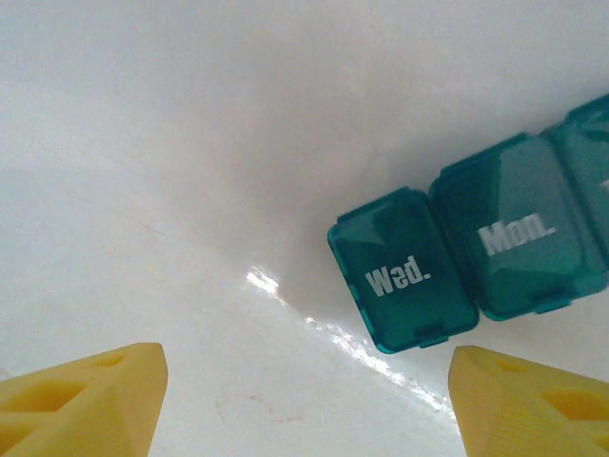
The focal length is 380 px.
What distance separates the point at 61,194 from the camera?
0.519 ft

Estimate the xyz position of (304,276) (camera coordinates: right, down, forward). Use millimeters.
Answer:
(1, 17, 129)

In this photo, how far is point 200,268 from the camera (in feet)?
0.465

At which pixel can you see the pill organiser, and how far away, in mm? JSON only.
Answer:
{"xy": [467, 262], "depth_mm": 92}

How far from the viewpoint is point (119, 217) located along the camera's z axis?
15.0cm

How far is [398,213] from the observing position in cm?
9.6

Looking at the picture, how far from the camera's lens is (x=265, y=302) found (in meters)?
0.135

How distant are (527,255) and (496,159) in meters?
0.024

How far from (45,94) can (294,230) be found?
121 millimetres

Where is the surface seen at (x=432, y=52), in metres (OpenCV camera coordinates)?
(0.038, -0.051, 0.108)

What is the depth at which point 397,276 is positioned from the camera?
97 mm

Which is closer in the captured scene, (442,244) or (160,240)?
(442,244)

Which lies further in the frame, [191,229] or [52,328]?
[52,328]

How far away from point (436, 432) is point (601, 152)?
9.6 centimetres

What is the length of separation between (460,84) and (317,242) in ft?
0.210

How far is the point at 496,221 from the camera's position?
8.8 centimetres

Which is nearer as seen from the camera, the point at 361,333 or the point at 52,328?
the point at 361,333

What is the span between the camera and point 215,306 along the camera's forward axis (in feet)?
0.466
